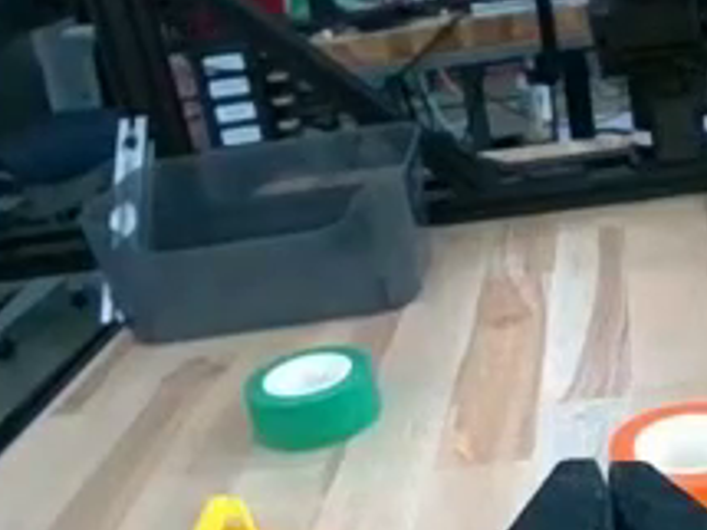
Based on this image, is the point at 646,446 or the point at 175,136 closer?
the point at 646,446

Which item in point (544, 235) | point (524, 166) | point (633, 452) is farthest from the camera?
point (524, 166)

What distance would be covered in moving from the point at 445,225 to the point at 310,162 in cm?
10.7

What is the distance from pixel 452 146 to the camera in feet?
2.505

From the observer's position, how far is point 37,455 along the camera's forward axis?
553 mm

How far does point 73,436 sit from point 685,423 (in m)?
0.317

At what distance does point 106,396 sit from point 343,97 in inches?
11.94

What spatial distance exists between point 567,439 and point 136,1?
1.661 feet

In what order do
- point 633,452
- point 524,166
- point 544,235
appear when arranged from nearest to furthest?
point 633,452, point 544,235, point 524,166

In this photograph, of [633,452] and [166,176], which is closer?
[633,452]

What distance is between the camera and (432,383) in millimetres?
533

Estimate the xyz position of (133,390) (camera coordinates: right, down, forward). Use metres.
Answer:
(-0.117, 0.069, 0.607)

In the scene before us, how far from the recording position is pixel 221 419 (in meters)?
0.546

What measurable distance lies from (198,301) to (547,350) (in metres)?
0.217

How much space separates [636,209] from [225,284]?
276 mm

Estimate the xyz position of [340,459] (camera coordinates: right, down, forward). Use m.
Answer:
(-0.005, 0.087, 0.482)

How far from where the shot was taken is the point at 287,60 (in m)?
0.812

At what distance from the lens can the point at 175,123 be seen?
81.4 cm

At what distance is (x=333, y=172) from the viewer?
71.8 centimetres

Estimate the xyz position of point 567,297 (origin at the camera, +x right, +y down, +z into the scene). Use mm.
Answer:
(121, 19, 595)

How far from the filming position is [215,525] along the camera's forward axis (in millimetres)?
420

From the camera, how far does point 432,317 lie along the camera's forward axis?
611mm
